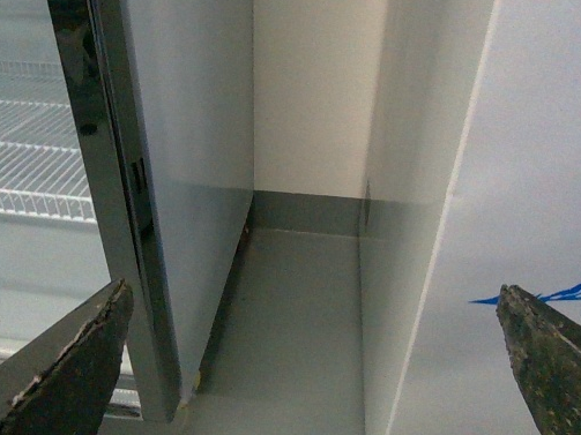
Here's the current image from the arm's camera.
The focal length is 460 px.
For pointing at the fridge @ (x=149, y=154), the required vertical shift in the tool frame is down.
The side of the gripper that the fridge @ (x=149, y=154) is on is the left.
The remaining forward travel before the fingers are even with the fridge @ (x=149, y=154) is 27.2 centimeters.
